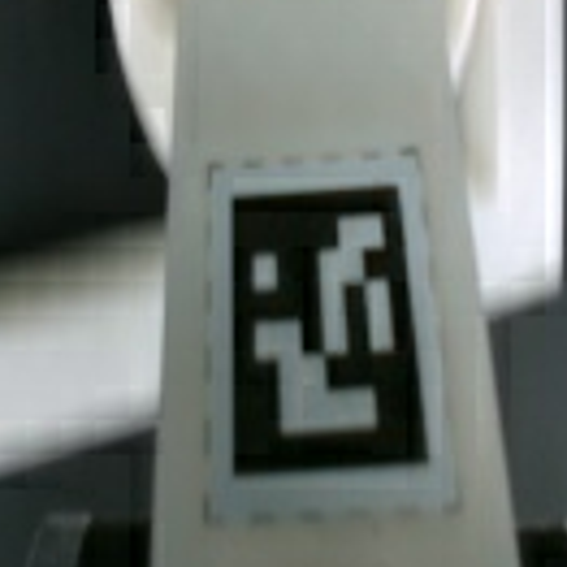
Prompt: What's farther from the viewpoint: the point at 521,218 or the point at 300,534?
(1) the point at 300,534
(2) the point at 521,218
Response: (2)

Prompt: How far is the point at 491,62 from me, looking through this camera?
(1) 19.1 cm
(2) 9.0 cm
Response: (1)

Prompt: depth of the point at 23,80
(1) 10.9 cm
(2) 6.1 cm
(3) 19.3 cm
Response: (3)

Prompt: the point at 80,426 further than 40 cm from cam
(1) No
(2) Yes
Response: (1)

Prompt: The point at 495,23 is how far from the camera?
(1) 40.7 cm
(2) 18.8 cm
(3) 8.7 cm
(4) 4.0 cm
Response: (2)

